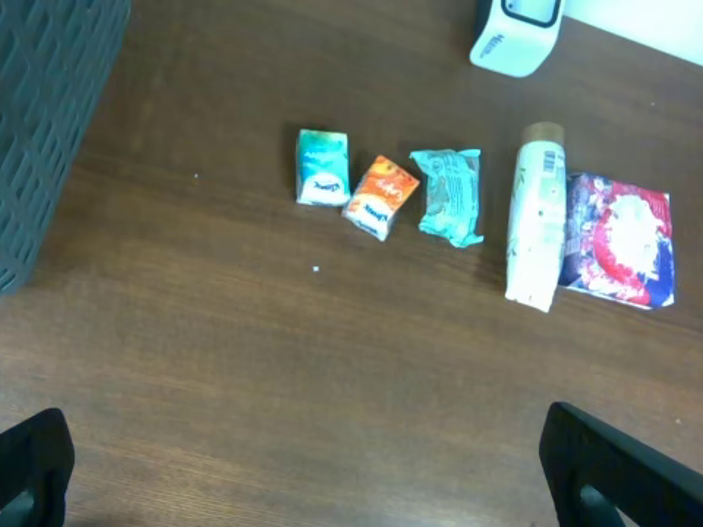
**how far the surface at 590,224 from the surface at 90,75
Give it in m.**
The distance separating the surface at 590,224 and the surface at 90,75 is roughly 0.508 m.

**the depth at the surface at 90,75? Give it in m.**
The depth of the surface at 90,75 is 0.380 m.

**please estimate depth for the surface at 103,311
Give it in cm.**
From the lens, the surface at 103,311 is about 40.7 cm away.

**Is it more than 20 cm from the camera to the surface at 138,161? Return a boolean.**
True

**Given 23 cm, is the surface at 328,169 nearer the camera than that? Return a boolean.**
False

